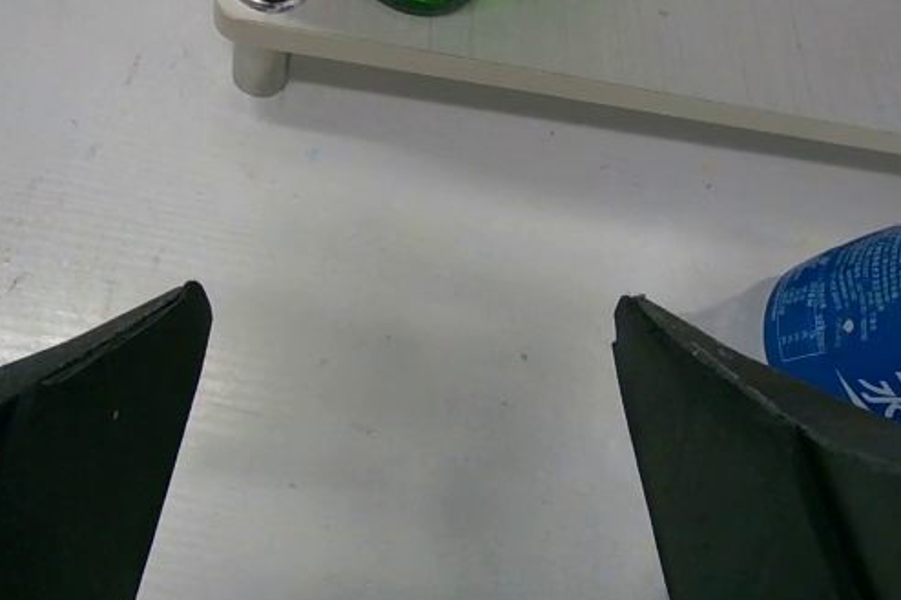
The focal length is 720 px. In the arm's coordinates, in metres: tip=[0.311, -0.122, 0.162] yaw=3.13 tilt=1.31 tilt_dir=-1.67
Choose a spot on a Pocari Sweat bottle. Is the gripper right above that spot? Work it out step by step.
Pocari Sweat bottle: at (900, 320)
Spot straight below the gripper: (304, 414)
Error right in the picture ≈ 0.138 m
Error up in the picture ≈ 0.012 m
Picture right, in the arm's axes = (cos(yaw), sin(yaw)) = (cos(3.13), sin(3.13)) = (-1.000, 0.012)
Picture up, in the arm's axes = (-sin(yaw), cos(yaw)) = (-0.012, -1.000)
Move = error right · picture right + error up · picture up = 0.138 · (-1.000, 0.012) + 0.012 · (-0.012, -1.000) = (-0.138, -0.010) m
New position = tip + move = (0.311, -0.122) + (-0.138, -0.010) = (0.173, -0.132) m
Distance to move = √((-0.138)² + (-0.010)²) = 0.138 m
Lined up (within 0.02 m)? 0.138 ≥ 0.02, so no
